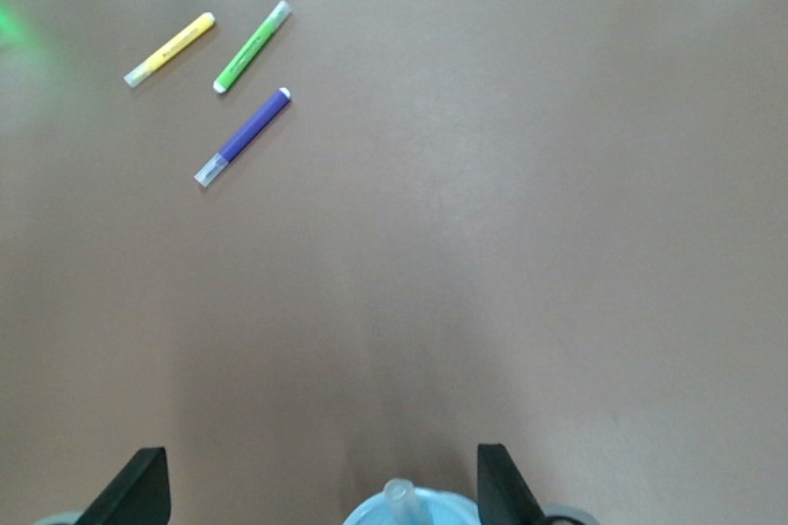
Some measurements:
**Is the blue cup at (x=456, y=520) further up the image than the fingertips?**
no

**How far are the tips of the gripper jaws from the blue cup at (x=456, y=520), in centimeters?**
14.1cm

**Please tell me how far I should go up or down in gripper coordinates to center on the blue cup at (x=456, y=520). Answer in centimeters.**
down: 8.4cm

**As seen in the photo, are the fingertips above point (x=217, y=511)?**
yes

